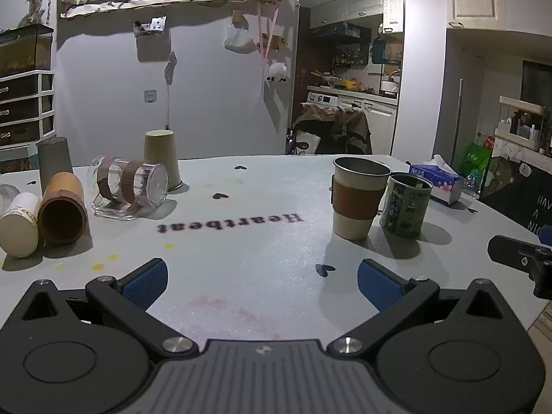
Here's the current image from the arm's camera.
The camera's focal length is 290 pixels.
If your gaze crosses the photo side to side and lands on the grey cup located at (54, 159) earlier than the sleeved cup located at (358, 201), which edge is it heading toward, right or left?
right
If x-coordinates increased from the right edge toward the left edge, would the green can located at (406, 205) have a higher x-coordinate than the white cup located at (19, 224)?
no
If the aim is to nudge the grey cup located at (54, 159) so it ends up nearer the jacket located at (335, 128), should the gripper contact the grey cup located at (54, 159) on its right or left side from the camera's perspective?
left
